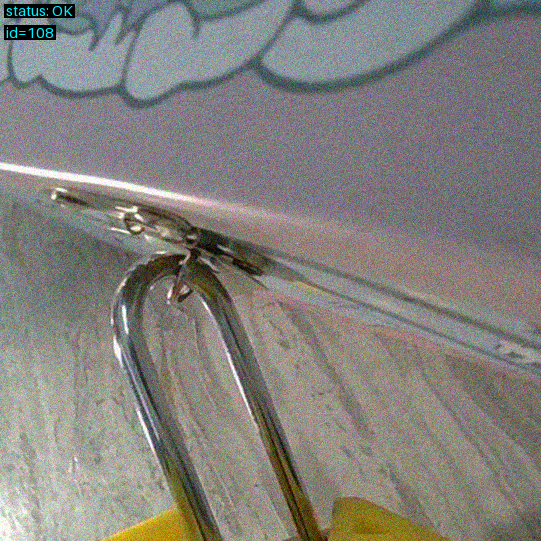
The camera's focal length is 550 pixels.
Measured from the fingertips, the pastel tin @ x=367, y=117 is 7.4 centimetres away.
